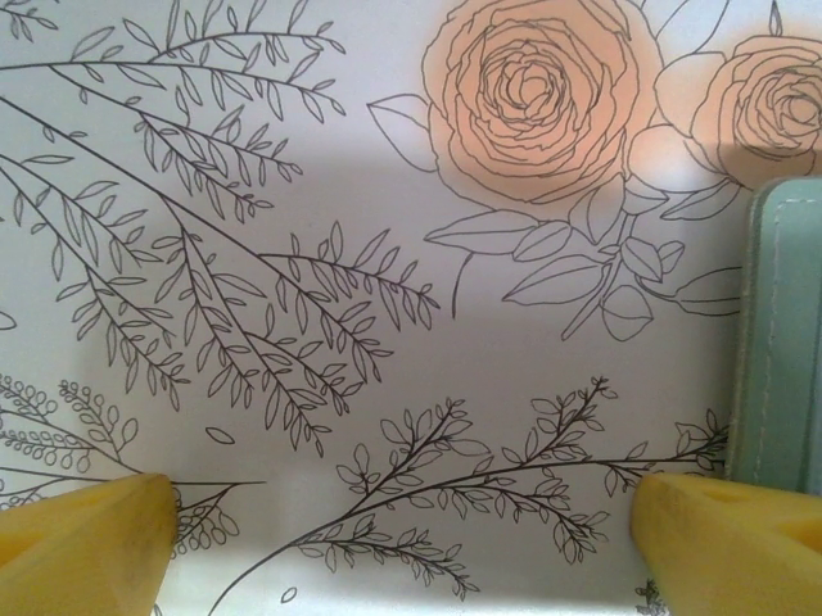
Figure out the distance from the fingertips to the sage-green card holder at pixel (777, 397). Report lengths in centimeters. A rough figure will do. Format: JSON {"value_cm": 6}
